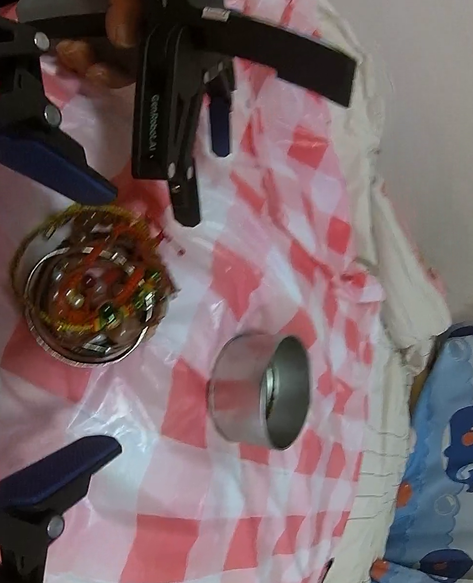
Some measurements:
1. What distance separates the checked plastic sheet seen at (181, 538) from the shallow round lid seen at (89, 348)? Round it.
15 cm
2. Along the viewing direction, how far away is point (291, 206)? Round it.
Point (291, 206) sits about 35 cm away.
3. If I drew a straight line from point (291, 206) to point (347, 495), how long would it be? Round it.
~47 cm
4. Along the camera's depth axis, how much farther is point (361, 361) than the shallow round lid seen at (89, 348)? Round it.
Point (361, 361) is 38 cm farther back.
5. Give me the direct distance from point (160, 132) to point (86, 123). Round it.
I get 8 cm.
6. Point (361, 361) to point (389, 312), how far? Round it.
29 cm or so.
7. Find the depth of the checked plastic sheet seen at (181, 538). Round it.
Looks like 15 cm.
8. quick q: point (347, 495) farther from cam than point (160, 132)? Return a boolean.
True
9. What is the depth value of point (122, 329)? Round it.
14 cm.
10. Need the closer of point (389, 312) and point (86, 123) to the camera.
Going with point (86, 123).
